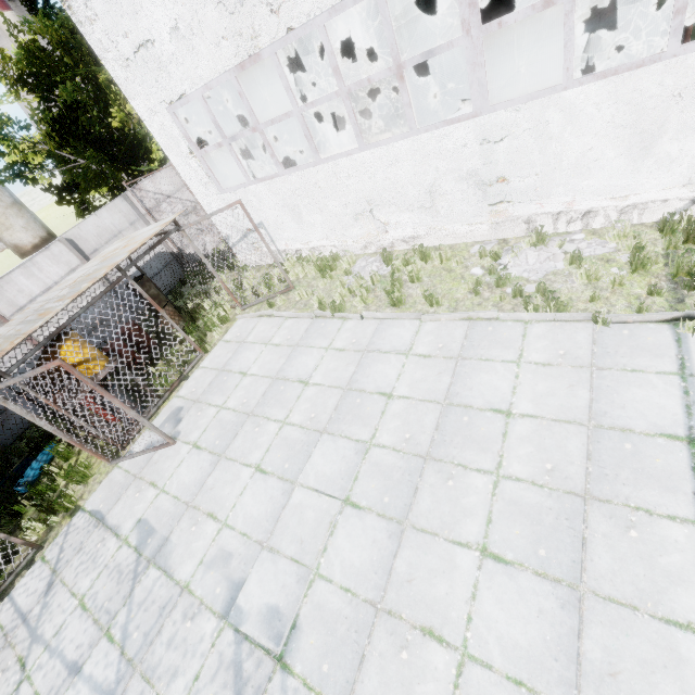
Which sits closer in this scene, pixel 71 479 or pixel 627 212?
pixel 627 212

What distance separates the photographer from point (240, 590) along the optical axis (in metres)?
5.01

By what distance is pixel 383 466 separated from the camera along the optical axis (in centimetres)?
546

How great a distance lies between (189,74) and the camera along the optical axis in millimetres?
8508

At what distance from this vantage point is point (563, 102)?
19.8 ft

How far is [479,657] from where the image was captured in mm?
3584

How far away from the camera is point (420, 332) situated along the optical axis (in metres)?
7.19

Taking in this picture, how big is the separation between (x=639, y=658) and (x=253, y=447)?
19.2 ft

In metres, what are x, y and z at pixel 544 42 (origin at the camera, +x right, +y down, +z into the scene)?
(5.22, -8.07, 9.21)

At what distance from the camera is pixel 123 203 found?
43.0 ft

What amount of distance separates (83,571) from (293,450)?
4.45 m

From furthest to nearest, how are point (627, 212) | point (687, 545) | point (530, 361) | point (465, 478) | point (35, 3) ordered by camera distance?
point (35, 3) > point (627, 212) > point (530, 361) > point (465, 478) > point (687, 545)

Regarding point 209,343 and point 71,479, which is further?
point 209,343

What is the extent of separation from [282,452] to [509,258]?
20.2 feet

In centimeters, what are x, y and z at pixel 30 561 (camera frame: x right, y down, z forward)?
(-642, 435, 705)

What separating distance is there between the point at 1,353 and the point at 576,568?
9.46 metres

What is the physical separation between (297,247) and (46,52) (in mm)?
12592

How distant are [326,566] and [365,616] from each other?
80cm

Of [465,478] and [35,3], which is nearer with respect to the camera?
[465,478]

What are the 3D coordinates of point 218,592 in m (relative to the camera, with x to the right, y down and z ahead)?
(-1.89, 3.60, 5.11)

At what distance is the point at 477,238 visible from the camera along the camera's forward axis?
8578 mm

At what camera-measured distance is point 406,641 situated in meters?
3.90

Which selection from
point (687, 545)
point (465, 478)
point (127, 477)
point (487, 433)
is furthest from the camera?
point (127, 477)
